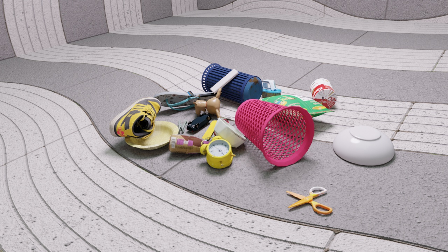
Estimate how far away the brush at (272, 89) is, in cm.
134.2
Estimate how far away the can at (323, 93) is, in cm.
129.0
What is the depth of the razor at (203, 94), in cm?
130.0
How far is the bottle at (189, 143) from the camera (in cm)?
104.0
